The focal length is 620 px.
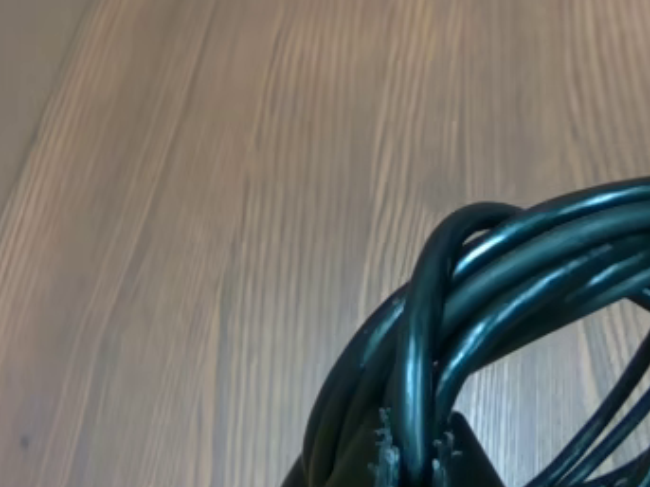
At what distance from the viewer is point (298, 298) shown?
499mm

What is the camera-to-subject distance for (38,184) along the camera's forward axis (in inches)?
25.82

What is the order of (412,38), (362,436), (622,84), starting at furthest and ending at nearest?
(412,38) → (622,84) → (362,436)

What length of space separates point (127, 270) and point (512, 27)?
0.407 meters

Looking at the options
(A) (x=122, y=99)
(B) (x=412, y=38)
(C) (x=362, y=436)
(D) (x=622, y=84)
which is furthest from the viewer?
(A) (x=122, y=99)

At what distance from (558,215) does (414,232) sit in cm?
39.3

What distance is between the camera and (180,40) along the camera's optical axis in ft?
2.242

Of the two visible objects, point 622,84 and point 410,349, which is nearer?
point 410,349

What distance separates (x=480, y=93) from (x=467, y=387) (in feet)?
0.836

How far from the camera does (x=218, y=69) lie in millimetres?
644

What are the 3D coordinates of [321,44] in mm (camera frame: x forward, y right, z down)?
(612, -2, -198)

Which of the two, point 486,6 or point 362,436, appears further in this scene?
point 486,6

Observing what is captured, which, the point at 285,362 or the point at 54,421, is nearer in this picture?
the point at 285,362

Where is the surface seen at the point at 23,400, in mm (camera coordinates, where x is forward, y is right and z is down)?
(548, -240, 127)

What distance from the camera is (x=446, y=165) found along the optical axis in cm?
50.3

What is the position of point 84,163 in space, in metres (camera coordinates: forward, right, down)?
(0.646, -0.232, -0.079)

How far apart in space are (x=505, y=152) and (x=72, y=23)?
532mm

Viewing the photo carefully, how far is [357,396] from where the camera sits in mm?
101

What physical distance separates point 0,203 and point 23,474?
0.886 ft

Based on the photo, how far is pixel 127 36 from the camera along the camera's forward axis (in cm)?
71.5

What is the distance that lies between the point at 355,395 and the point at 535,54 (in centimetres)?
49.5

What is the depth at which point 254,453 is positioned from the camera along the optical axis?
1.503 ft

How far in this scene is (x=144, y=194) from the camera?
60.3 cm
